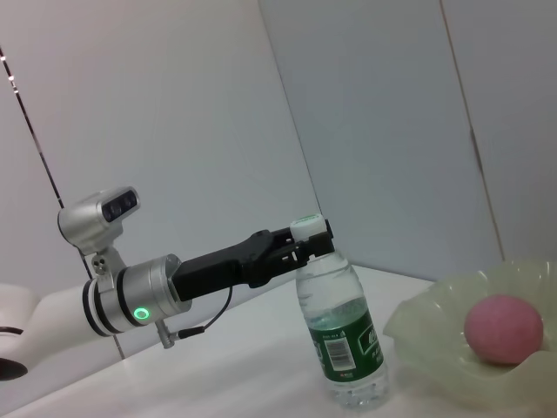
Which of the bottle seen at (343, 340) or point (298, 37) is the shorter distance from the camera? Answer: Closer: the bottle seen at (343, 340)
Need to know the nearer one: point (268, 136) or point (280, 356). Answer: Point (280, 356) is the nearer one.
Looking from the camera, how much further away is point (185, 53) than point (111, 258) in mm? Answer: Roughly 341 millimeters farther from the camera.
